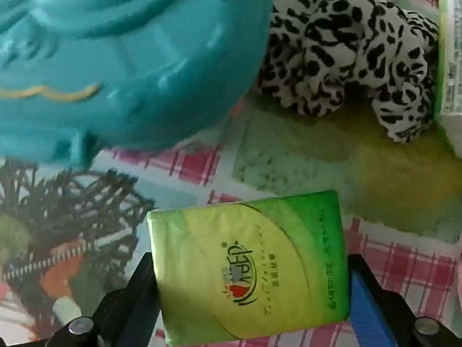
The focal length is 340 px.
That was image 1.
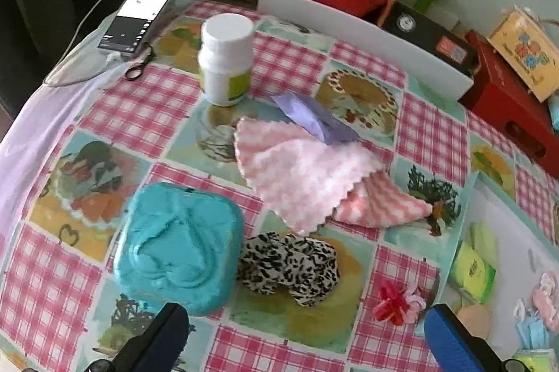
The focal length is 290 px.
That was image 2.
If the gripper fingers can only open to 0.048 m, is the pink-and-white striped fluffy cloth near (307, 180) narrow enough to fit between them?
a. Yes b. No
b.

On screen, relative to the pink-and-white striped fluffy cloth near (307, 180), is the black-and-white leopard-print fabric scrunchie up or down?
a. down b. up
a.

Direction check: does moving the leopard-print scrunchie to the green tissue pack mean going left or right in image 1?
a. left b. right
a.

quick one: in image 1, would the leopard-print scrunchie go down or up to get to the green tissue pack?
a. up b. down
b.

